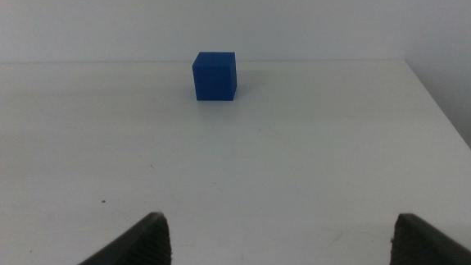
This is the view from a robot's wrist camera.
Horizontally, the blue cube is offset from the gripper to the left.
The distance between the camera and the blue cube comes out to 497 millimetres.
